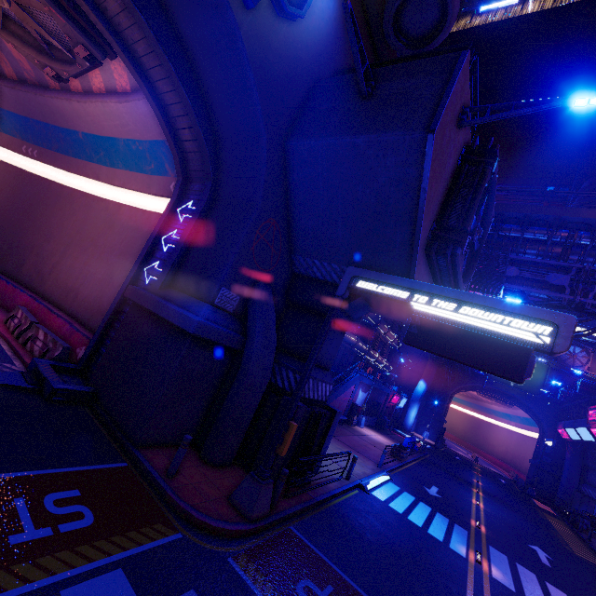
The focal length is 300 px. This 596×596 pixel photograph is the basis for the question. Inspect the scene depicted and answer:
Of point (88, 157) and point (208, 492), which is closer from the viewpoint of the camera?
point (208, 492)

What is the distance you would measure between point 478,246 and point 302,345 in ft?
26.9

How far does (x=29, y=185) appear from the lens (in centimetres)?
1884

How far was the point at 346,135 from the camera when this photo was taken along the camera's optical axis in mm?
9000

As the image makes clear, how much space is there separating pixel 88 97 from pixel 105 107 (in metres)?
1.56

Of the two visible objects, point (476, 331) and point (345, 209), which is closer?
point (476, 331)

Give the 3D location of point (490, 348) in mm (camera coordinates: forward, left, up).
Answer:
(6504, -4197, -1108)

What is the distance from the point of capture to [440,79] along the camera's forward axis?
8031mm

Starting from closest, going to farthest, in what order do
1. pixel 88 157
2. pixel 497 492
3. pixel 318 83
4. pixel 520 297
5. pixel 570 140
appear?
pixel 318 83 → pixel 88 157 → pixel 520 297 → pixel 497 492 → pixel 570 140

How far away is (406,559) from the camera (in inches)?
370

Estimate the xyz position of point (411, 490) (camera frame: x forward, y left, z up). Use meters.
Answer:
(16.95, -6.44, -10.94)

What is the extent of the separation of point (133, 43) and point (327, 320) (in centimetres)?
1107

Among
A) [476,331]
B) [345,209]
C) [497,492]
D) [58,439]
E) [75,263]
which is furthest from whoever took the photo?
[497,492]

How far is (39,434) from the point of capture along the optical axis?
740 centimetres

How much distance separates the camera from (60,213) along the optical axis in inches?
692

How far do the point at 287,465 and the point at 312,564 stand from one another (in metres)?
3.53

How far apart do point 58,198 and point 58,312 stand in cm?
822

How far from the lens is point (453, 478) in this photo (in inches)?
1042

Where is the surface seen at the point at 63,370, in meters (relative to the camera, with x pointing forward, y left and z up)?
(11.05, 8.68, -2.68)

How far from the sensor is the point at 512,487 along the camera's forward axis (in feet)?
126

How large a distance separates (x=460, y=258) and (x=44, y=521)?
1143cm

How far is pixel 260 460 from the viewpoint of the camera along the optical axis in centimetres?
982
